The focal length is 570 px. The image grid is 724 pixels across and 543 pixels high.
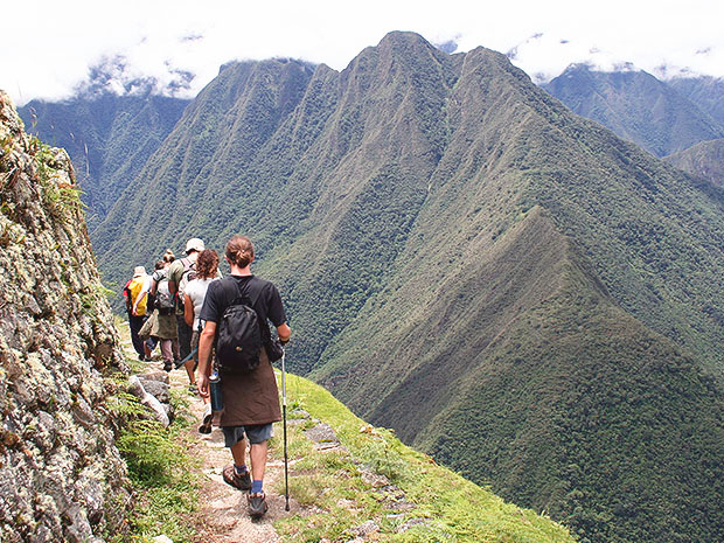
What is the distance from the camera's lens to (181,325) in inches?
428

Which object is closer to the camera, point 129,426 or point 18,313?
point 18,313

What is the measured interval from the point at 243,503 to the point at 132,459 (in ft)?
4.62

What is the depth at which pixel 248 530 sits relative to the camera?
6.18m

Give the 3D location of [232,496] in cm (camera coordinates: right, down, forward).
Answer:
(-159, 278, 704)

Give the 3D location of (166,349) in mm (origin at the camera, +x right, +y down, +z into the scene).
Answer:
(-4202, 1685, 12335)

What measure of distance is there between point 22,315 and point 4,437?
1.32m

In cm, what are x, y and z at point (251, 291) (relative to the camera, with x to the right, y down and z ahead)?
(-120, 22, 623)

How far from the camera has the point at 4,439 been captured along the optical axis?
4194 mm

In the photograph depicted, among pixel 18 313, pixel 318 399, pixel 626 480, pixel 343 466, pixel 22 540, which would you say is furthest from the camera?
pixel 626 480

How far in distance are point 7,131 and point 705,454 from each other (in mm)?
89598

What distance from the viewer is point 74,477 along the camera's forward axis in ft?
16.3

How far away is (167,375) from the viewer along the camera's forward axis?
1180cm

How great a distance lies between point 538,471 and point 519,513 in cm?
6953

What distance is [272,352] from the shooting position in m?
6.42

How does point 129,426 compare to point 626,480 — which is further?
point 626,480

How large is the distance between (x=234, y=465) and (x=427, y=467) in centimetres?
473

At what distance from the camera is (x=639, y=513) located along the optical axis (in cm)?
6846

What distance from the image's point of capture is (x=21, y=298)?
524 centimetres

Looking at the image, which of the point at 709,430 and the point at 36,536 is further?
the point at 709,430

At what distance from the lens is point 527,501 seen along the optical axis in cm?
7177

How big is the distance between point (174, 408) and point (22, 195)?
5.00m

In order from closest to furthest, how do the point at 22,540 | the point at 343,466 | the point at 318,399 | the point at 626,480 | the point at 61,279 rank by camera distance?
the point at 22,540 → the point at 61,279 → the point at 343,466 → the point at 318,399 → the point at 626,480
